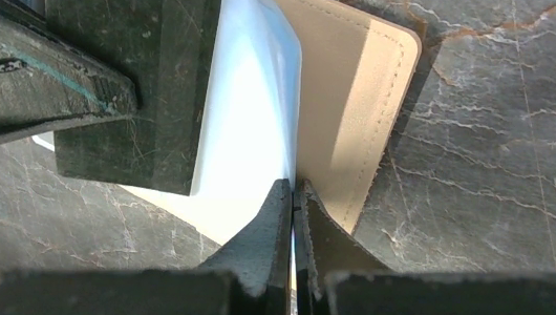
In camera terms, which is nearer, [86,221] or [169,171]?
[169,171]

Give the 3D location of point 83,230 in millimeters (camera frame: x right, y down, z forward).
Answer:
(-98, 36, 234)

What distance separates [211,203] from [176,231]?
1.17 inches

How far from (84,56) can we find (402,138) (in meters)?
0.104

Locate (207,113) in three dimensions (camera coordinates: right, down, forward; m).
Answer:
(-0.025, -0.015, 0.160)

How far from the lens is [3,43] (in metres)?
0.138

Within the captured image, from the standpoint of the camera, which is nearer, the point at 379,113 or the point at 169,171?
the point at 379,113

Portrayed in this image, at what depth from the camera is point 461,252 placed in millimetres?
137

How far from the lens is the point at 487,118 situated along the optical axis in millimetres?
119

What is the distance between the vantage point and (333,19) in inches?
5.00

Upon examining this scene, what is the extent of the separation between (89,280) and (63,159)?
0.150m

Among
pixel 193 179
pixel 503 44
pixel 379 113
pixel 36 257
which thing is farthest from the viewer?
pixel 36 257

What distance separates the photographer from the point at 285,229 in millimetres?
101

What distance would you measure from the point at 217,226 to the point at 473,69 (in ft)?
0.371

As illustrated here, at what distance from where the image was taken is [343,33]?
12.7 cm

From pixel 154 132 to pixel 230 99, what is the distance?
31mm

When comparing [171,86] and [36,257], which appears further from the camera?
[36,257]

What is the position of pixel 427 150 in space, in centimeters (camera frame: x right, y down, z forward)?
(4.4, -0.2, 13.0)

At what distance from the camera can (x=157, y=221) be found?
0.202 m

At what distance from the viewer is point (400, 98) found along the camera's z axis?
125mm

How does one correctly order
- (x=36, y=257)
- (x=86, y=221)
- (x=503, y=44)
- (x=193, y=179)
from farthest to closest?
(x=36, y=257) > (x=86, y=221) > (x=193, y=179) > (x=503, y=44)

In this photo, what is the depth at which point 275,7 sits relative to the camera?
5.28 inches

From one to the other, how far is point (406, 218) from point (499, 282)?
11.1 centimetres
